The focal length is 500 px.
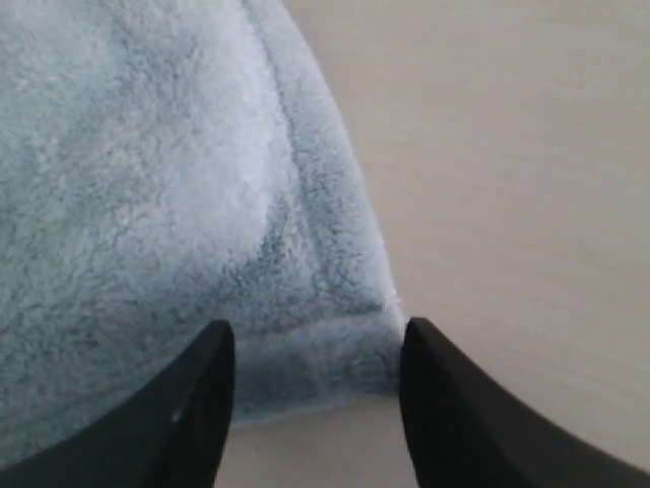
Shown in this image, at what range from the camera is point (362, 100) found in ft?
0.48

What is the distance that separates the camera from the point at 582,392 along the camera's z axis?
0.362 ft

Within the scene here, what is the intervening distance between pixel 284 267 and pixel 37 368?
0.206ft

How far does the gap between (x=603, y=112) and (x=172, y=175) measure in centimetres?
11.2

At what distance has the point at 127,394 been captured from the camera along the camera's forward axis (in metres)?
0.12

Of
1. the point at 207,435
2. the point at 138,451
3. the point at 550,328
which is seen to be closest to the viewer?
the point at 138,451

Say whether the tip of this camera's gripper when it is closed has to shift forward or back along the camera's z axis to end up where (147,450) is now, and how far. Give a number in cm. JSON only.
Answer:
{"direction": "back", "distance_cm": 5.4}

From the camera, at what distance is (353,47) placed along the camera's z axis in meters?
0.15

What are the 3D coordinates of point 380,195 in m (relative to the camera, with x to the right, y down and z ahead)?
(0.015, -0.008, 0.135)

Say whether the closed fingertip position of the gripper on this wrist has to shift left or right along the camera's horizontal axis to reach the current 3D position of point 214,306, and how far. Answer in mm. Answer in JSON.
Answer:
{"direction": "left", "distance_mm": 26}

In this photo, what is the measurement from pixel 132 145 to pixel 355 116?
62mm

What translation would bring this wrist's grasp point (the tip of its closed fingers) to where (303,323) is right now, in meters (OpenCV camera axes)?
(-0.004, -0.008, 0.001)

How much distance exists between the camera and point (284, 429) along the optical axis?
0.397ft

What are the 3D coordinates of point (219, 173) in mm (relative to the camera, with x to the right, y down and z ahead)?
(-27, -13, 129)

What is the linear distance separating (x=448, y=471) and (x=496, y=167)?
0.08 metres

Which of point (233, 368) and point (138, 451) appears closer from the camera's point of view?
point (138, 451)

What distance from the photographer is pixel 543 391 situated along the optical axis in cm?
11.2

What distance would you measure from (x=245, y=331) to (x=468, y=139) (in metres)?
0.08

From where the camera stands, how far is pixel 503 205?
0.417 ft

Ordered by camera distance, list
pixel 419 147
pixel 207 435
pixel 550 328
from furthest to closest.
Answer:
pixel 419 147
pixel 550 328
pixel 207 435

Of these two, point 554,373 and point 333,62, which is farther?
point 333,62

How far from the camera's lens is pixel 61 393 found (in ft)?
0.39

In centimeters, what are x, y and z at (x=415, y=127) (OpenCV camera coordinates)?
(2.6, -2.7, 13.9)

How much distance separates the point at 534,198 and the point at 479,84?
0.119 feet

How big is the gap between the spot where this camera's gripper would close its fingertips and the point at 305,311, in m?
0.01

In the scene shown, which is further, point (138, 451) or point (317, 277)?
point (317, 277)

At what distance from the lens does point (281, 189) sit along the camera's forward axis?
0.13 metres
